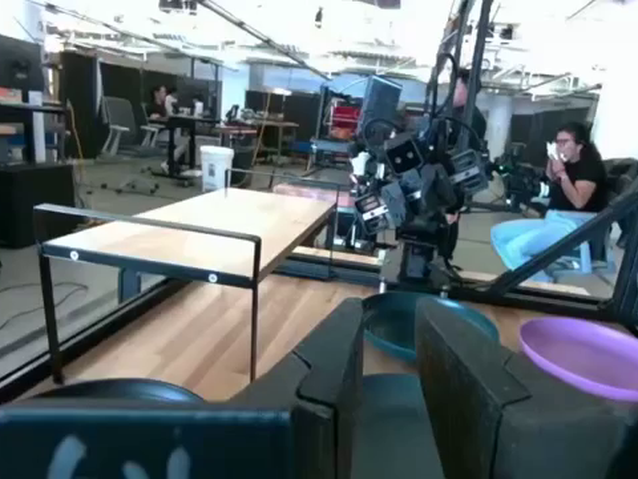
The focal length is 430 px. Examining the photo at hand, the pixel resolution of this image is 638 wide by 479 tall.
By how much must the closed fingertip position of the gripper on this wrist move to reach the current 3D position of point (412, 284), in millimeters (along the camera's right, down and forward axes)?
(149, 60, 651)

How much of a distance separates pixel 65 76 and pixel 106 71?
42.7 cm

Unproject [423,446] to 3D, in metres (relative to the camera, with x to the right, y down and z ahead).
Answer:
(0.094, 0.186, 0.377)

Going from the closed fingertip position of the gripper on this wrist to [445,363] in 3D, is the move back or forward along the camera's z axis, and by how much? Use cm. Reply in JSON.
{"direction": "back", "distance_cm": 3.0}

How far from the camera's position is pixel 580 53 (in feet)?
12.762

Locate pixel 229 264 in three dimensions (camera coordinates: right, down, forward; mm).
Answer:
(-78, 22, 389)

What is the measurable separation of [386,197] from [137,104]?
4.979 meters

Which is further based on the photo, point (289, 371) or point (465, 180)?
point (465, 180)

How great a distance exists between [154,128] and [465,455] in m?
5.379

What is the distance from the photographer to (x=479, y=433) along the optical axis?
65 millimetres

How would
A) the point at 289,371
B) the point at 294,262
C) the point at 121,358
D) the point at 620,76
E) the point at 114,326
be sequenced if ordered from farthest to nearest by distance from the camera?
the point at 620,76 > the point at 294,262 > the point at 114,326 > the point at 121,358 > the point at 289,371

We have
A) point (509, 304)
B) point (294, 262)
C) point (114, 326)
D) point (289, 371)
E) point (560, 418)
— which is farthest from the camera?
point (294, 262)

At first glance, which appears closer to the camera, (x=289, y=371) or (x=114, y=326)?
(x=289, y=371)

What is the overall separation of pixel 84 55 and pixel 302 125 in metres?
2.292

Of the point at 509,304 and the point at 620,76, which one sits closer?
the point at 509,304

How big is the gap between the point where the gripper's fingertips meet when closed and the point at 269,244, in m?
0.360

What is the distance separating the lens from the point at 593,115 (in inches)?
157.25

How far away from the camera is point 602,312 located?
2.266ft

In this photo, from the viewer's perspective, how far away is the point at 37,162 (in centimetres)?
344.3

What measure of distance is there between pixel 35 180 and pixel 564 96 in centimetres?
463.8

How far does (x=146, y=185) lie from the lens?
492.1cm

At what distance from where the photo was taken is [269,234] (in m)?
0.497

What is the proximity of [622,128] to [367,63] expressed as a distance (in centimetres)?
257.7

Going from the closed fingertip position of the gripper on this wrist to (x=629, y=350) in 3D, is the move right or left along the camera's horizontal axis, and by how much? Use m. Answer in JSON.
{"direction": "right", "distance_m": 0.419}

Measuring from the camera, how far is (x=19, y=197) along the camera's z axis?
10.423 ft

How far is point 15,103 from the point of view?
11.898 feet

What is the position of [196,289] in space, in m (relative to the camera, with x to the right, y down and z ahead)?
(-0.193, 0.079, 0.701)
